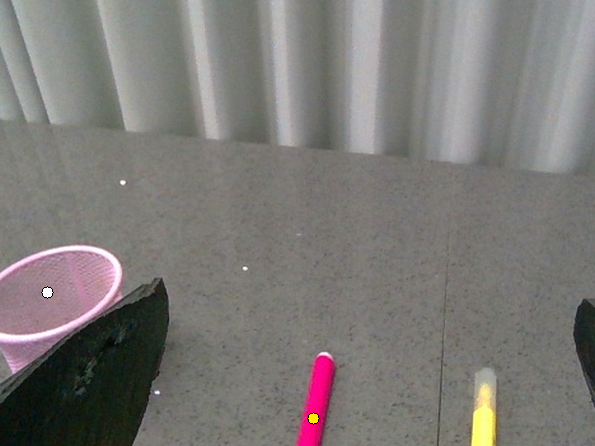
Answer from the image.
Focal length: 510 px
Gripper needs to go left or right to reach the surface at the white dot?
left

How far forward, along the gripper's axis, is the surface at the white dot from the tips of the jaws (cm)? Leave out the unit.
20.1

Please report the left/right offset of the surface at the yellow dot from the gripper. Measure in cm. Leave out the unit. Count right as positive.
-2.1

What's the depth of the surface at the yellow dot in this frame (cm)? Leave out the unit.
34.0

